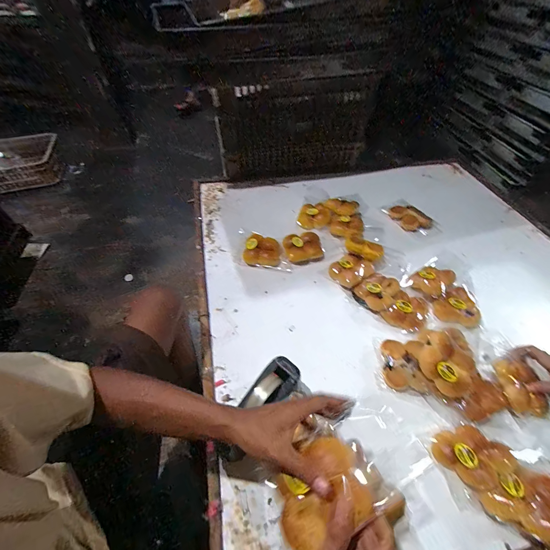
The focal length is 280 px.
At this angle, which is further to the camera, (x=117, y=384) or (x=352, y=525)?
(x=117, y=384)

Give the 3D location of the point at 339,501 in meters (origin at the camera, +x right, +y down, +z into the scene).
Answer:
(0.070, 0.247, 0.305)

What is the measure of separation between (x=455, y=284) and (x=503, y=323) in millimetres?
148

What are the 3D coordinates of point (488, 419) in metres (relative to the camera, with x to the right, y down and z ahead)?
(0.450, 0.306, 0.589)

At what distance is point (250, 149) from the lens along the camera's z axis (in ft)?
3.353

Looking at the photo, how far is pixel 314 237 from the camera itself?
88.5cm

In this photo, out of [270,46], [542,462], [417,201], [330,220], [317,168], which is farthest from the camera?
[317,168]

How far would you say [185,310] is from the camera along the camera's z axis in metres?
0.719

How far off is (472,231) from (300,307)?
703mm

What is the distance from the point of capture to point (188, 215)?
931 millimetres

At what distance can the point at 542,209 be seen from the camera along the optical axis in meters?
1.497

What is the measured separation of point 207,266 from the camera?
2.806 feet

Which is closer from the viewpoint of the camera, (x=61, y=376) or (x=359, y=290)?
(x=61, y=376)

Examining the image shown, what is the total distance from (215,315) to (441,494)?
60.2 centimetres

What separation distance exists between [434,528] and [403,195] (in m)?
1.004

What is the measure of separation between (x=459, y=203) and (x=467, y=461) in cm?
93.5

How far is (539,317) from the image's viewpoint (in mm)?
764

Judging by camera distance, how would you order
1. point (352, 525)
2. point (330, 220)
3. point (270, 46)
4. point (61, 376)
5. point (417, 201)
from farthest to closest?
point (417, 201) > point (330, 220) > point (270, 46) > point (61, 376) > point (352, 525)

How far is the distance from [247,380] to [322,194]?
76.0cm

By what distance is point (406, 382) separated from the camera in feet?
2.013

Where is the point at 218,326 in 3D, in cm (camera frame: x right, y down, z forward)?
(-14.8, 13.5, 73.6)

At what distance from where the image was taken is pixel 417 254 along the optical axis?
90.2 cm

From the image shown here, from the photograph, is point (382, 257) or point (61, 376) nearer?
point (61, 376)
